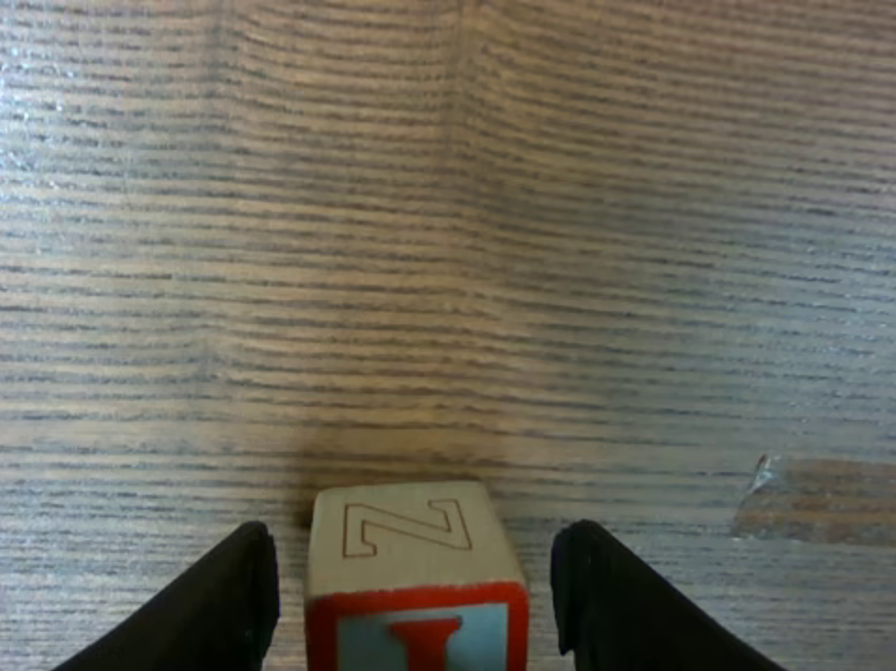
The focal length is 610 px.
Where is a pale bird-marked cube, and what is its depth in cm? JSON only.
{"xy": [417, 589], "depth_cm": 8.2}
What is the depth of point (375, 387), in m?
0.105
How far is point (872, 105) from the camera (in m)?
0.105
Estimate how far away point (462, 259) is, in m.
0.103
